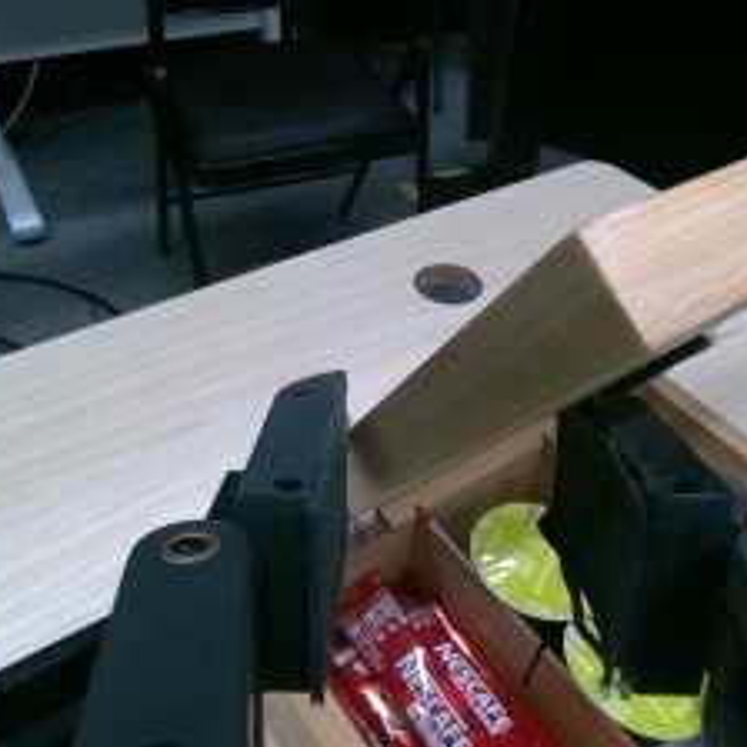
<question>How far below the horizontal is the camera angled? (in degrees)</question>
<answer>42 degrees</answer>
